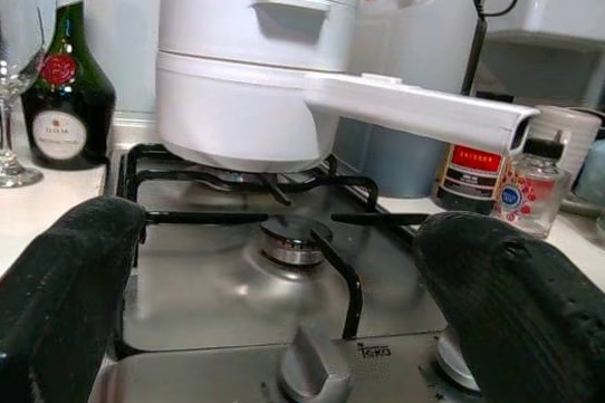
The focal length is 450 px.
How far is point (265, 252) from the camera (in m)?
0.327
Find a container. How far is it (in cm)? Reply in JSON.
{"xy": [243, 11], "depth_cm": 36.3}
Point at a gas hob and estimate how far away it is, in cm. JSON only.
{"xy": [249, 258], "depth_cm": 33.0}
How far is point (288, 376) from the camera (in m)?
0.191
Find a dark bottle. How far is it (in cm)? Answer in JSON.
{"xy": [70, 102], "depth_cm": 48.2}
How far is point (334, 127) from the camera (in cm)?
43.5
